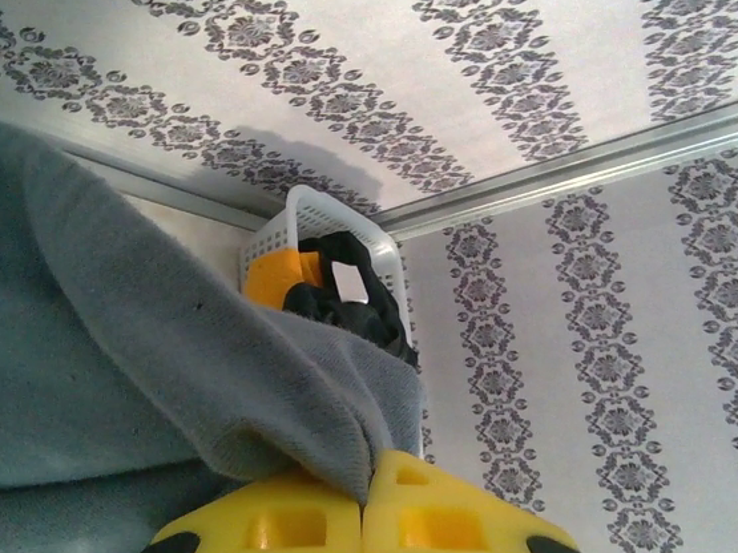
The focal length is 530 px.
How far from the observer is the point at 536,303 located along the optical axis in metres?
0.650

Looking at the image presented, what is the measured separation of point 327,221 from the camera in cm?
61.3

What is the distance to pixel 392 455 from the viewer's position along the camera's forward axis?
0.282 ft

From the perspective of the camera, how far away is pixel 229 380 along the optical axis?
0.273 feet

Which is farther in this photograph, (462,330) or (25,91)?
(462,330)

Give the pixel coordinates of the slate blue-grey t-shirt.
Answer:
(115, 363)

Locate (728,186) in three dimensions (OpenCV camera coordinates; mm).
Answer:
(382, -95, 561)

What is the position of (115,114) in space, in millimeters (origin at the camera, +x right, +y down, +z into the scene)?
(-208, -132, 424)

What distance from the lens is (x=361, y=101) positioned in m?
0.460

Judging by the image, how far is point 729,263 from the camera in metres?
0.552

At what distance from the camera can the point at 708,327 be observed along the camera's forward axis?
0.554 m

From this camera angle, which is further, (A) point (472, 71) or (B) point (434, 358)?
(B) point (434, 358)

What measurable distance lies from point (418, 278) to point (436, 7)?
423 millimetres

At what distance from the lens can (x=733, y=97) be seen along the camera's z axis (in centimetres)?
53.3

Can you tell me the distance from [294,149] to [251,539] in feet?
1.612

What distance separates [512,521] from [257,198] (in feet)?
1.950

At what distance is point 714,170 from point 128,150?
1.976 ft

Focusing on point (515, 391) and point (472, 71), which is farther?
point (515, 391)
